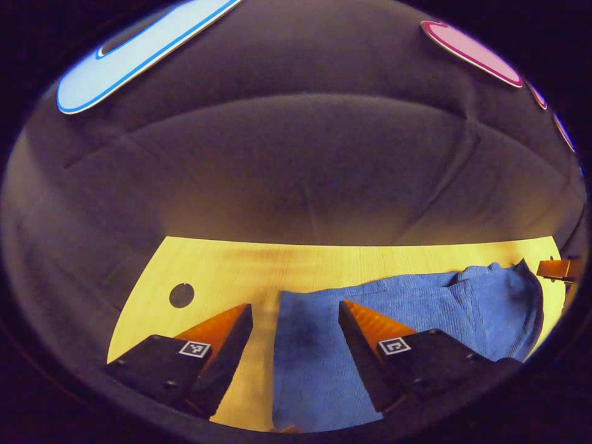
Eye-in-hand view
**Question:** Camera-to-pixel (246, 276) range in centimeters? A rough figure will do.
**Answer:** 33

**Question:** Which is nearer in depth, pixel (264, 301) or the pale wooden table at (219, 265)?
**Answer:** pixel (264, 301)

**Question:** What's the camera depth reading for pixel (260, 272) in centimeters? A rough figure will do.
**Answer:** 33

